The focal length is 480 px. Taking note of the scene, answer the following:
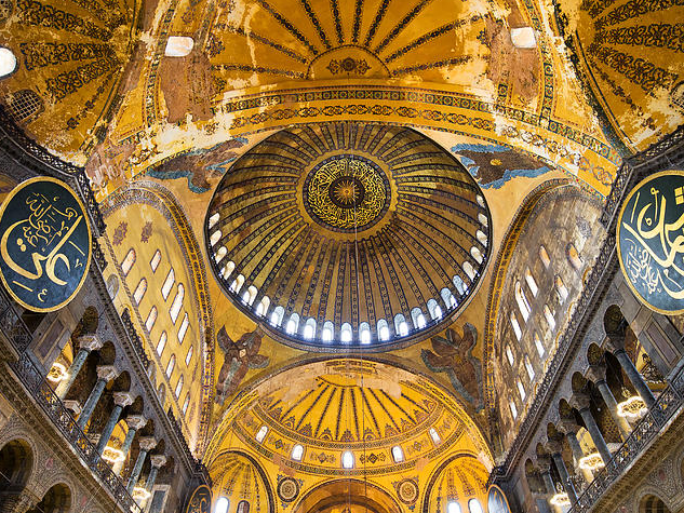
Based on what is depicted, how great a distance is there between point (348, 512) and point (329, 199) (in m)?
13.4

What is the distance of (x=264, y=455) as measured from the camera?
19.6 meters

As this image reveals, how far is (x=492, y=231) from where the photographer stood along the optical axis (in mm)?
15292

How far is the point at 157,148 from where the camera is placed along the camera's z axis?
10.2m

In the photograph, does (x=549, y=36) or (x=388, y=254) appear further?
(x=388, y=254)

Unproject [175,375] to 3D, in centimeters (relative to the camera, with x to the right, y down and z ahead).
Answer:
(-493, 351, 1392)

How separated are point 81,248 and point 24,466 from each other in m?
3.56

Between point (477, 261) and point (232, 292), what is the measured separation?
348 inches

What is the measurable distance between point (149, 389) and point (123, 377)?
1.08 m

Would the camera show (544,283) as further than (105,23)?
Yes

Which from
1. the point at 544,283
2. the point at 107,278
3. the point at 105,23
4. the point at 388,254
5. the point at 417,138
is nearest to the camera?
the point at 105,23

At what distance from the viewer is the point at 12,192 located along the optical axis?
6707 millimetres

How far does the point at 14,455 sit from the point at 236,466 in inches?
512

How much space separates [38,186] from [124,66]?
2.92 m

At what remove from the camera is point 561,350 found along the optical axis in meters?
11.2

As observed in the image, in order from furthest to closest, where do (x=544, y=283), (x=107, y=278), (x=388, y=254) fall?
(x=388, y=254) > (x=544, y=283) > (x=107, y=278)

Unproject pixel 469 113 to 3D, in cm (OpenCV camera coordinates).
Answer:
(289, -325, 1100)

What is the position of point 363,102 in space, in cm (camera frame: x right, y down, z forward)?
(53, -386, 1198)

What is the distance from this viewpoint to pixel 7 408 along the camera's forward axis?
681 centimetres

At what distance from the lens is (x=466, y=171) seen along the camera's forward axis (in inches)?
574

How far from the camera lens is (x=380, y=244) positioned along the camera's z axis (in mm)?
19502

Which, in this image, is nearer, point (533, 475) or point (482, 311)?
point (533, 475)

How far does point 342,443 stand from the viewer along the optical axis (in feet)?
68.1
